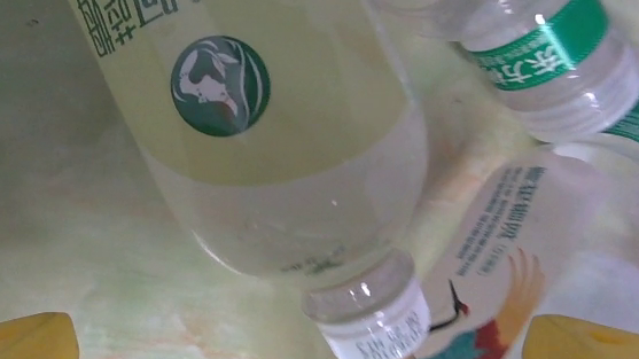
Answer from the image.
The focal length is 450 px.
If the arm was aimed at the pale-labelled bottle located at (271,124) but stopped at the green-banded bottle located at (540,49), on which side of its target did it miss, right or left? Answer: Right.
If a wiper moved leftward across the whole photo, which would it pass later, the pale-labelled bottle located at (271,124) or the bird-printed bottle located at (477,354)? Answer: The pale-labelled bottle.
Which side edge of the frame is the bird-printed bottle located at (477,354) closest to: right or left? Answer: Right.
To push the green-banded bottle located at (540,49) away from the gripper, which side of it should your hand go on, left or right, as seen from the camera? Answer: Left.
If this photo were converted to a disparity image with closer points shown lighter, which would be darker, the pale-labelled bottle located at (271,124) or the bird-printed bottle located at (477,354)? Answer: The bird-printed bottle.
